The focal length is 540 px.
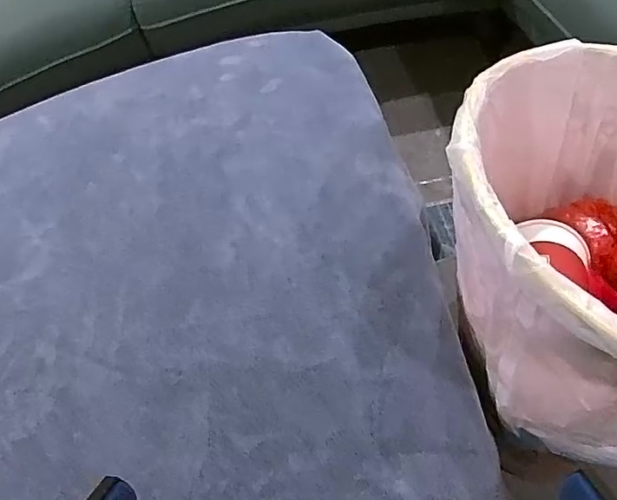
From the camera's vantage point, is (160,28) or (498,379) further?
(160,28)

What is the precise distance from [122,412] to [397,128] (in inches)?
34.46

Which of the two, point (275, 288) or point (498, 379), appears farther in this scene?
point (275, 288)

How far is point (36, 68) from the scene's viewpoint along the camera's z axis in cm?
87.2

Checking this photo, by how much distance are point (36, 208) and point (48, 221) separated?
27 millimetres

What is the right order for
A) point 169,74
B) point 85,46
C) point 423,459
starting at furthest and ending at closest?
1. point 85,46
2. point 169,74
3. point 423,459

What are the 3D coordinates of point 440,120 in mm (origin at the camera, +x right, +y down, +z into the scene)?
(262, -267, 1044)

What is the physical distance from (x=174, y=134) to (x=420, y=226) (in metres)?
0.22

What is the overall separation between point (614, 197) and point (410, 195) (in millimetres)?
165

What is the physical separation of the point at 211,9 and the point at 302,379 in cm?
79.0

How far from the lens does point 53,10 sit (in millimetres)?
861

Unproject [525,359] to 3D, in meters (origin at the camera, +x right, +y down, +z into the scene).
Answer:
(0.101, 0.049, 0.231)

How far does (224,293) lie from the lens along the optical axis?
0.33 m

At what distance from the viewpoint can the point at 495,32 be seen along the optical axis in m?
1.17

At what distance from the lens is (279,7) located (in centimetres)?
89.7

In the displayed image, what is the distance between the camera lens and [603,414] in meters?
0.21

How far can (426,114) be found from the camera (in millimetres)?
1058

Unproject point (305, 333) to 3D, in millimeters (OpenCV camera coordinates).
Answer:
(-2, 47, 299)

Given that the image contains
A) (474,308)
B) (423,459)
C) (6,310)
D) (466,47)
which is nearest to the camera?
(423,459)

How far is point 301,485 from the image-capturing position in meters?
0.25

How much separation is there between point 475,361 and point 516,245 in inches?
5.22

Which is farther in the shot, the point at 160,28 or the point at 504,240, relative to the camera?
the point at 160,28

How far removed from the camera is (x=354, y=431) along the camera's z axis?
0.850 feet
